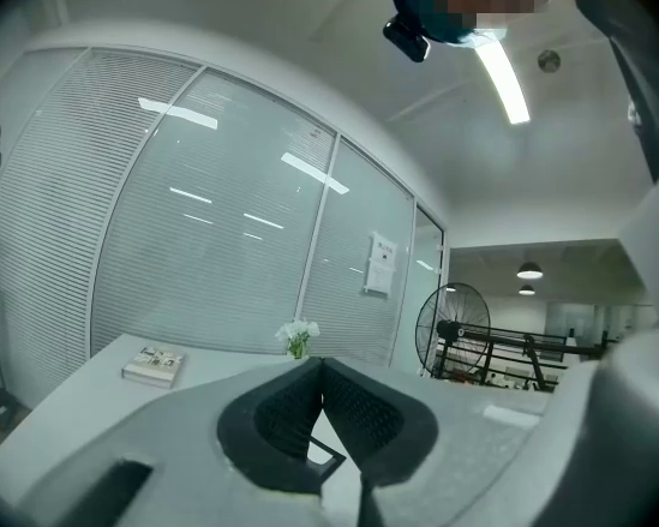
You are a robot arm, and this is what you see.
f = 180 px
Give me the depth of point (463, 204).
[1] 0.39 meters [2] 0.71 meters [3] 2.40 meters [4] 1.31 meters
3
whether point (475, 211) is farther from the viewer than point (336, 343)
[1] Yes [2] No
1
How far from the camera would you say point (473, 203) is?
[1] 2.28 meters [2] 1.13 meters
1
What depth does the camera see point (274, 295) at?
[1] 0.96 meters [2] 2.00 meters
1
